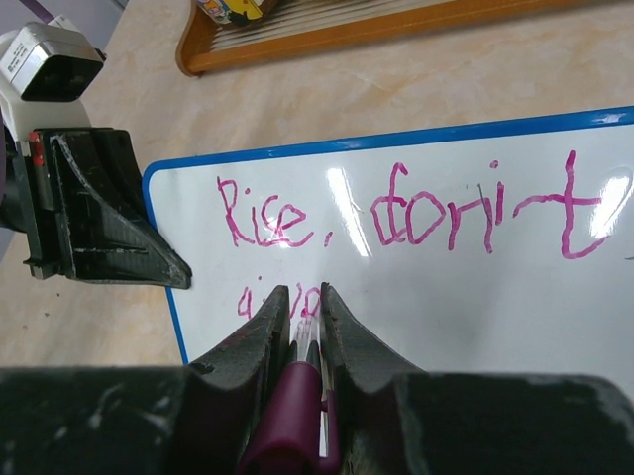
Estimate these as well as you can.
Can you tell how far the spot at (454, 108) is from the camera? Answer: 0.326 meters
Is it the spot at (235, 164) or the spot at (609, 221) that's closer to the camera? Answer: the spot at (609, 221)
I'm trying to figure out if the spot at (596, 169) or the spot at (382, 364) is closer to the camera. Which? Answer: the spot at (382, 364)
